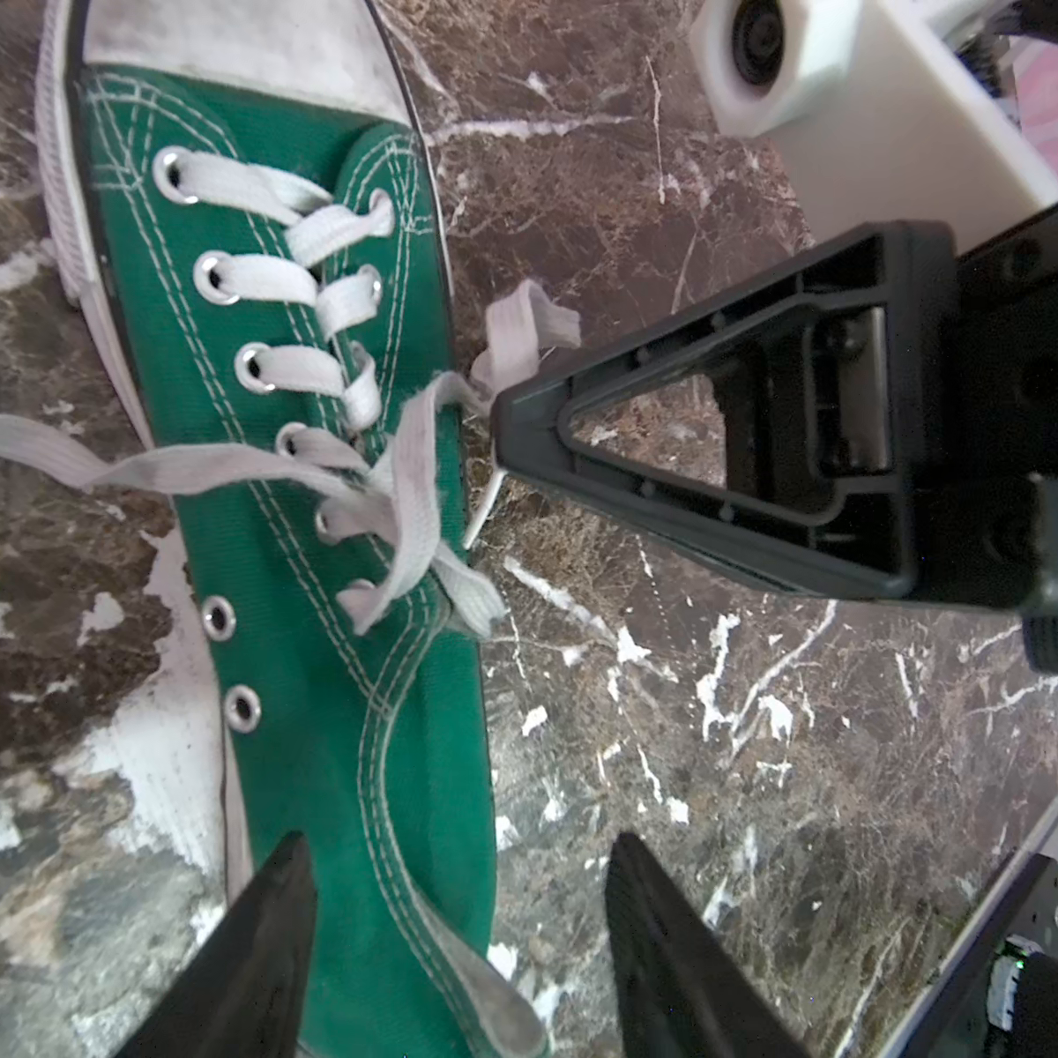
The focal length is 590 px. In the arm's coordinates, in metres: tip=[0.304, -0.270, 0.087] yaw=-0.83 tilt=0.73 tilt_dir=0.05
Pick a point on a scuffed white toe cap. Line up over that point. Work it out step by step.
Scuffed white toe cap: at (299, 49)
Where the gripper would land: (362, 797)
Error right in the image ≈ -0.017 m
Error up in the image ≈ 0.149 m
Image right, in the arm's axes = (cos(yaw), sin(yaw)) = (cos(-0.83), sin(-0.83)) = (0.675, -0.738)
Image up, in the arm's axes = (-sin(yaw), cos(yaw)) = (0.738, 0.675)
Move = error right × image right + error up × image up = -0.017 × (0.675, -0.738) + 0.149 × (0.738, 0.675) = (0.098, 0.113) m
Goal = tip + move = (0.304, -0.270) + (0.098, 0.113) = (0.402, -0.157) m
Distance to move = √(0.098² + 0.113²) = 0.150 m
Already lined up (within 0.02 m)? 0.150 ≥ 0.02, so no
